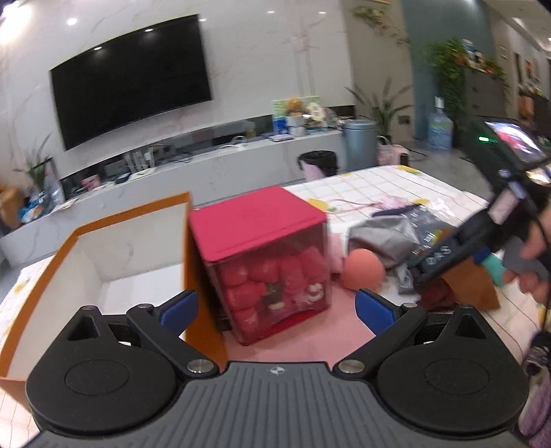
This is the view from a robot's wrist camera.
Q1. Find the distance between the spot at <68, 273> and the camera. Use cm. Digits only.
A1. 27.4

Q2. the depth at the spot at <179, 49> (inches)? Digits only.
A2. 52.1

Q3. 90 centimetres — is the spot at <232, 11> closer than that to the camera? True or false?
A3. False.

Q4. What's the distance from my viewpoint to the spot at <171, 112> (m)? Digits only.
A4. 1.602

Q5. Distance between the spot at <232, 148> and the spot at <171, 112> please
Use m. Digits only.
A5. 0.534

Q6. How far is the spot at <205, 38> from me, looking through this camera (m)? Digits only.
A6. 1.415

